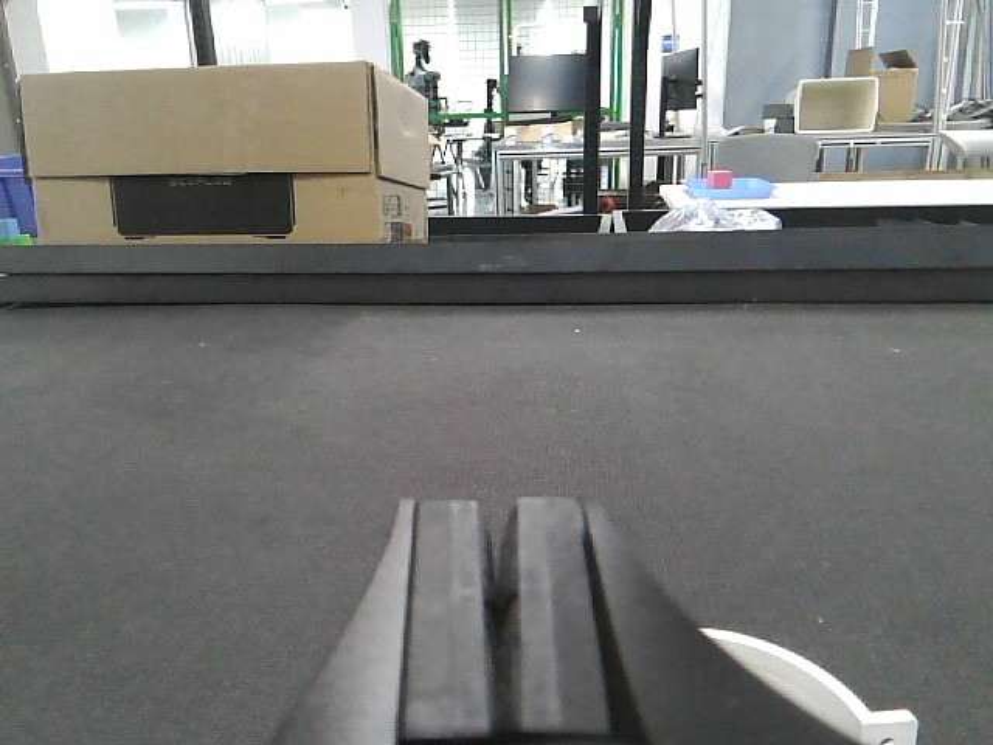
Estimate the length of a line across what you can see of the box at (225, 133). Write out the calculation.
Real size ≈ 21.1 cm
Edge pixels: (225, 66), (226, 240)
Size in the image = √((226 − 225)² + (240 − 66)²) = 174 px
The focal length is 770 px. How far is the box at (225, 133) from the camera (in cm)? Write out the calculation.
Depth = focal length × real size / size in the image = 770 × 21.1 / 174 = 93.4 cm
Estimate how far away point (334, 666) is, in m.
0.081
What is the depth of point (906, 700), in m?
0.313
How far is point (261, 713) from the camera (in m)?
0.317
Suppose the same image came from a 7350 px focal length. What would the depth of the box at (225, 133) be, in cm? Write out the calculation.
Depth = focal length × real size / size in the image = 7350 × 21.1 / 174 = 891.3 cm
